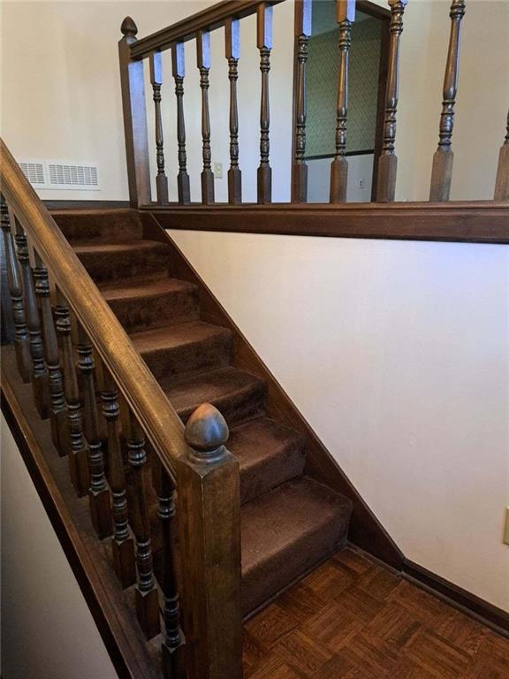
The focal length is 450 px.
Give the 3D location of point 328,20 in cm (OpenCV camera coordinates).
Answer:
(65, -282, 395)

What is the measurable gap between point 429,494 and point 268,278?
1036 millimetres

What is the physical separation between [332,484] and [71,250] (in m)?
1.35

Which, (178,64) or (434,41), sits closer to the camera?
(178,64)

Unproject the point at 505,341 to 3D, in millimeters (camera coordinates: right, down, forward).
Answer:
(732, 6, 1298)

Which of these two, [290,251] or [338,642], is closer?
[338,642]

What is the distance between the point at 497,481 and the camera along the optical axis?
1.39 meters

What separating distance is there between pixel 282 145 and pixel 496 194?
91.8 inches

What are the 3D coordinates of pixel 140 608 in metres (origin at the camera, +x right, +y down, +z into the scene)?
(-0.29, 0.69, 1.14)

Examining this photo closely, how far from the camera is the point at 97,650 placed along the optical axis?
1.31m

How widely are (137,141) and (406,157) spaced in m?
2.31

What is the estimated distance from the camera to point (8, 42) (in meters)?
2.32

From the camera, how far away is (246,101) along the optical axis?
3107mm

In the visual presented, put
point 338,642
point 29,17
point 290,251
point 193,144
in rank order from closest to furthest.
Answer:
1. point 338,642
2. point 290,251
3. point 29,17
4. point 193,144

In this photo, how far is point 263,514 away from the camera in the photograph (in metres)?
1.71

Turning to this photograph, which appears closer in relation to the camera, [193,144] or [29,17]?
[29,17]

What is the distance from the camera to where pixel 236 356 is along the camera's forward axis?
7.04 feet

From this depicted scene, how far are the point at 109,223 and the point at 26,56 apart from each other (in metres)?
1.00

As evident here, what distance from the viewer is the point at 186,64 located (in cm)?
289

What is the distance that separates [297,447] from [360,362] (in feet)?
1.58

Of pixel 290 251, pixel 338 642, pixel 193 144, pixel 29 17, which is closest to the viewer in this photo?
pixel 338 642

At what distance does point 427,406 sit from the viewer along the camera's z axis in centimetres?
150

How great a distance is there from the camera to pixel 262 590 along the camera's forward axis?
1522 mm
